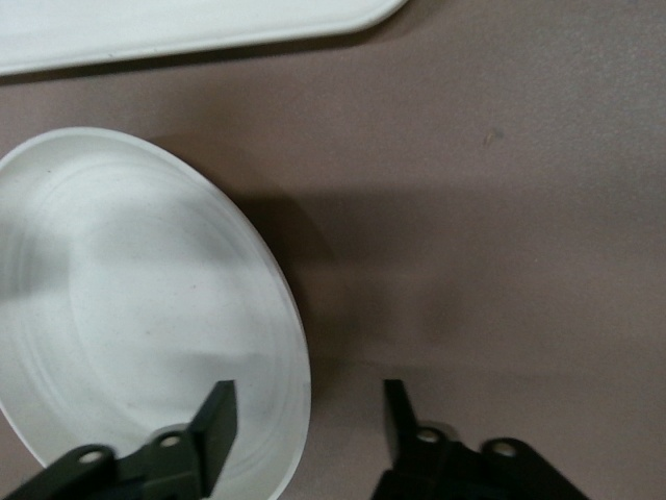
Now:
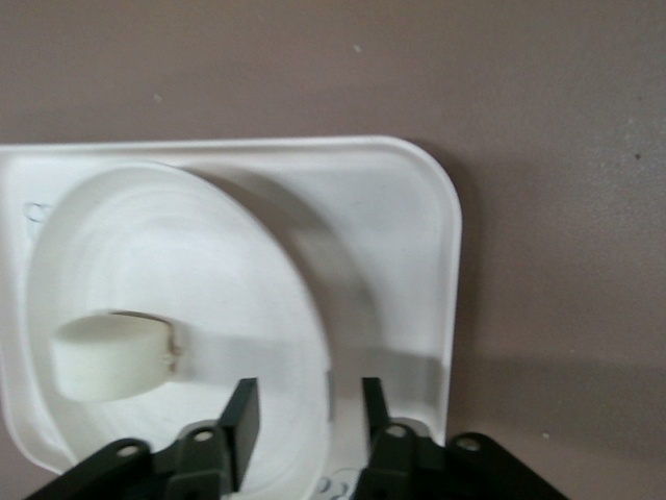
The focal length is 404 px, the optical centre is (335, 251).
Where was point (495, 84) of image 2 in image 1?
out of view
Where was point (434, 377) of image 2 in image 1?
out of view
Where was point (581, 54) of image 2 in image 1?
out of view
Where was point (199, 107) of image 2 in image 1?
out of view
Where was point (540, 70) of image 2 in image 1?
out of view
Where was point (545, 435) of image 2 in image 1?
out of view
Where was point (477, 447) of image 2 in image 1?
on the gripper
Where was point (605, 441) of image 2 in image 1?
out of view
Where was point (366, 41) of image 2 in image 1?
out of view
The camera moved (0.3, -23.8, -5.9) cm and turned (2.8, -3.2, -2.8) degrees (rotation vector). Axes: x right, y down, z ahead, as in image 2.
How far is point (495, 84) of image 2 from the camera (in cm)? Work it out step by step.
Match in image 1: out of view, so can't triangulate
Depth by eye ≈ 14.8 cm
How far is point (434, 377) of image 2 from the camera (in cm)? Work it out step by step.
Match in image 1: out of view, so can't triangulate
Depth by eye ≈ 17.4 cm
